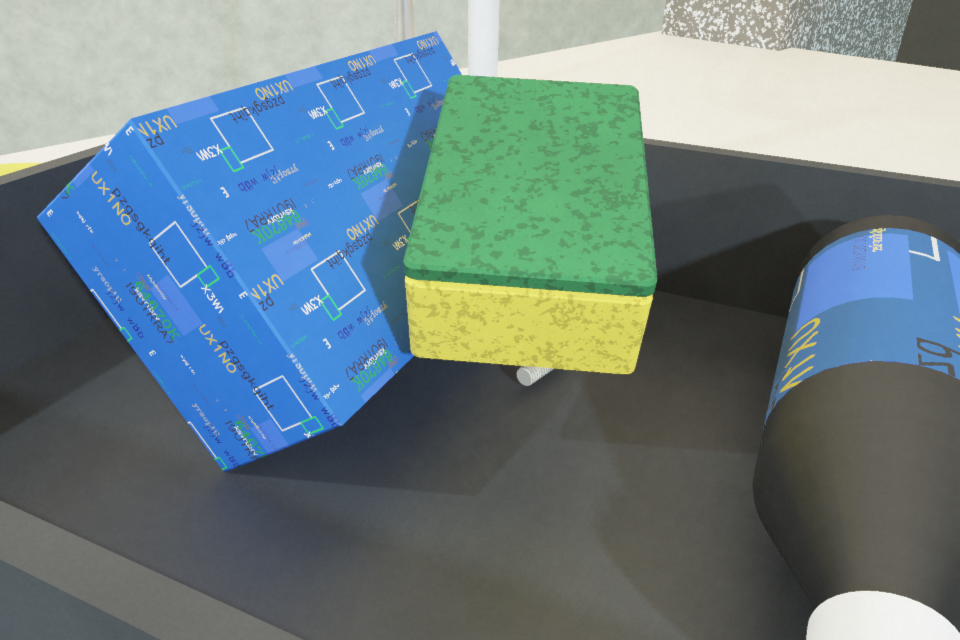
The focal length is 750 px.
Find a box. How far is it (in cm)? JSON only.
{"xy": [264, 242], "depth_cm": 21.5}
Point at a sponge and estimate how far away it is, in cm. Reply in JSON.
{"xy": [533, 227], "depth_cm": 21.6}
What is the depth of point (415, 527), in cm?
23.0
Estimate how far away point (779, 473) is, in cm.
19.3
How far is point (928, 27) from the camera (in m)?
2.874
